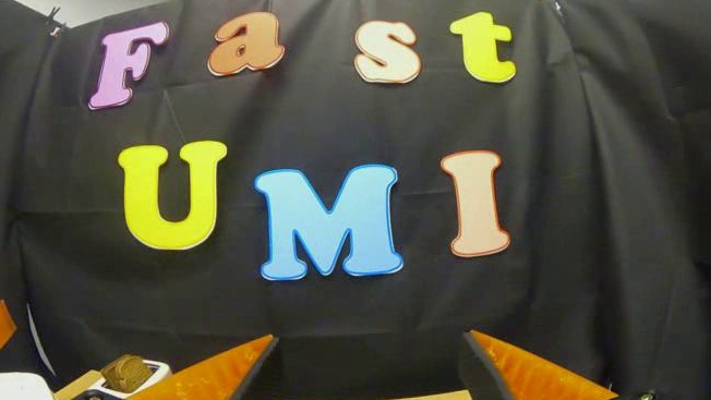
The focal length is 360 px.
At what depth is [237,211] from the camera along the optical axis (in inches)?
34.01

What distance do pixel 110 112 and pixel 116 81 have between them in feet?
0.39

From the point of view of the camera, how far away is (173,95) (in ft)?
2.97

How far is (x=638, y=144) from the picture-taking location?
2.257ft

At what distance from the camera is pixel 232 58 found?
3.024 ft

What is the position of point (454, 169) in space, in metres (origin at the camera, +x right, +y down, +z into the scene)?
(0.254, -0.089, 0.877)

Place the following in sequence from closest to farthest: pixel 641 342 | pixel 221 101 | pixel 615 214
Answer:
pixel 641 342 → pixel 615 214 → pixel 221 101

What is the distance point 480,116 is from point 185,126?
32.65 inches

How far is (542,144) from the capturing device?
2.889 ft

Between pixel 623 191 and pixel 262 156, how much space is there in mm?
965

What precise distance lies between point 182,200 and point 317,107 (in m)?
0.46

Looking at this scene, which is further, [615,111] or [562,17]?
[562,17]

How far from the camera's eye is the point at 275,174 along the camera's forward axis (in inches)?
34.35

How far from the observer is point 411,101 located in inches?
35.84

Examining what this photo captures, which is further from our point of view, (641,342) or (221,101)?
(221,101)

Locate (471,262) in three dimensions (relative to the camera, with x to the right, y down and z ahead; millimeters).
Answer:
(292, 180, 839)

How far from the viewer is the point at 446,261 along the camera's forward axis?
84.1 cm

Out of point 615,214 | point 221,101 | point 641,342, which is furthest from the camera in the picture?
point 221,101

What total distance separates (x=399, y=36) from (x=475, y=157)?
18.72 inches

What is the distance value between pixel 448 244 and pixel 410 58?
1.990 ft

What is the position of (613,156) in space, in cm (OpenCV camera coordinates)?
(70.9, -13.3, 76.9)

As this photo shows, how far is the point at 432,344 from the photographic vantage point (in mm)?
805
